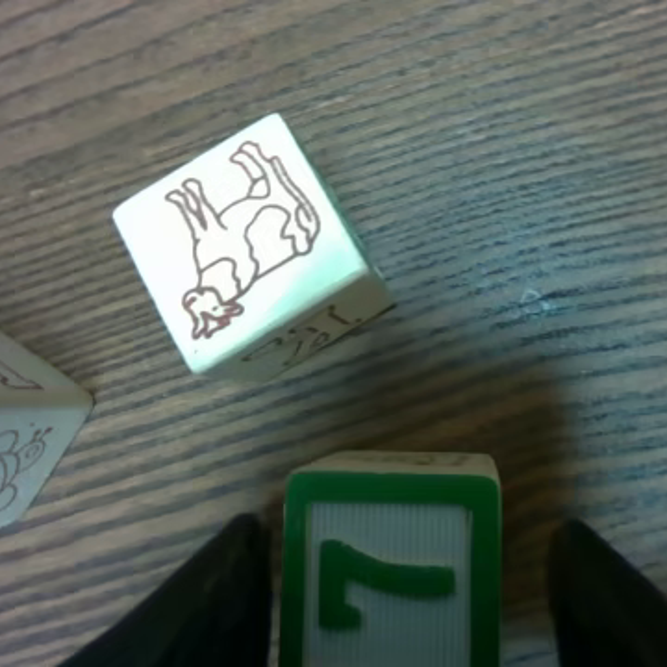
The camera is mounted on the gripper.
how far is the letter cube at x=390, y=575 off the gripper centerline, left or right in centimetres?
Left 0.4 cm.
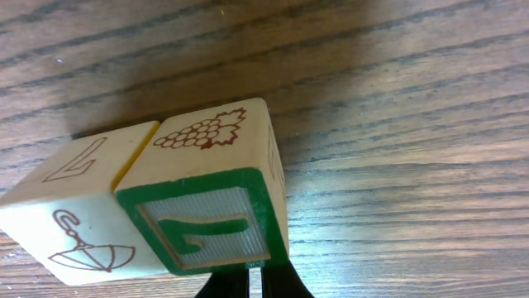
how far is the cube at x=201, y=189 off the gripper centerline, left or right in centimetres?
Left 1.1 cm.
